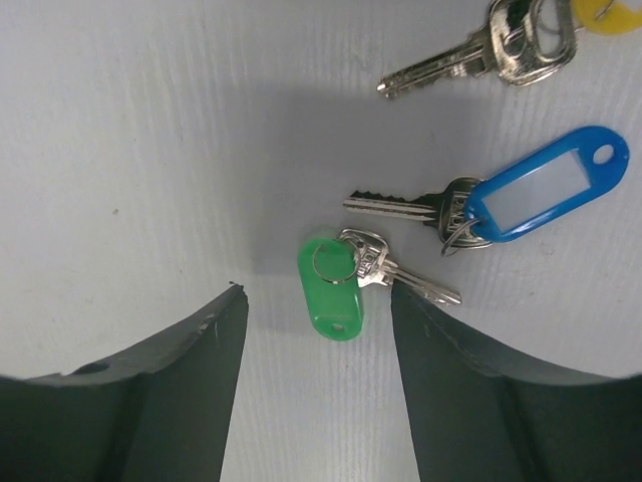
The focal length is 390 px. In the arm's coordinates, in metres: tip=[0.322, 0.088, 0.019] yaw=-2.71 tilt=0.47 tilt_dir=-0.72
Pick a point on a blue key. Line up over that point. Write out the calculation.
Blue key: at (583, 165)
Going straight down, the gripper lands at: (323, 280)
Gap right in the picture ≈ 0.082 m
Gap up in the picture ≈ 0.051 m
Picture right, in the arm's axes = (cos(yaw), sin(yaw)) = (cos(-2.71), sin(-2.71)) = (-0.908, -0.418)
Picture up, in the arm's axes = (-sin(yaw), cos(yaw)) = (0.418, -0.908)
Move = gap right × picture right + gap up × picture up = 0.082 × (-0.908, -0.418) + 0.051 × (0.418, -0.908) = (-0.053, -0.081) m
Target = tip + move = (0.322, 0.088) + (-0.053, -0.081) = (0.269, 0.007) m
Distance to move = √((-0.053)² + (-0.081)²) = 0.097 m
Lined up to begin with (within 0.02 m)? 0.097 ≥ 0.02, so no
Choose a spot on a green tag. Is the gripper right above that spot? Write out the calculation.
Green tag: at (335, 311)
Going straight down, the gripper lands at: (323, 280)
Gap right in the picture ≈ 0.005 m
Gap up in the picture ≈ -0.016 m
Picture right, in the arm's axes = (cos(yaw), sin(yaw)) = (cos(-2.71), sin(-2.71)) = (-0.908, -0.418)
Picture up, in the arm's axes = (-sin(yaw), cos(yaw)) = (0.418, -0.908)
Move = gap right × picture right + gap up × picture up = 0.005 × (-0.908, -0.418) + (-0.016) × (0.418, -0.908) = (-0.011, 0.012) m
Target = tip + move = (0.322, 0.088) + (-0.011, 0.012) = (0.311, 0.100) m
Distance to move = √((-0.011)² + 0.012²) = 0.016 m
Lined up (within 0.02 m)? 0.016 < 0.02, so yes
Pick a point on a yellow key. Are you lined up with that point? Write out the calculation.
Yellow key: at (607, 17)
Going straight down, the gripper lands at: (323, 280)
Gap right in the picture ≈ 0.078 m
Gap up in the picture ≈ 0.091 m
Picture right, in the arm's axes = (cos(yaw), sin(yaw)) = (cos(-2.71), sin(-2.71)) = (-0.908, -0.418)
Picture up, in the arm's axes = (-sin(yaw), cos(yaw)) = (0.418, -0.908)
Move = gap right × picture right + gap up × picture up = 0.078 × (-0.908, -0.418) + 0.091 × (0.418, -0.908) = (-0.033, -0.115) m
Target = tip + move = (0.322, 0.088) + (-0.033, -0.115) = (0.289, -0.027) m
Distance to move = √((-0.033)² + (-0.115)²) = 0.120 m
Lined up (within 0.02 m)? 0.120 ≥ 0.02, so no
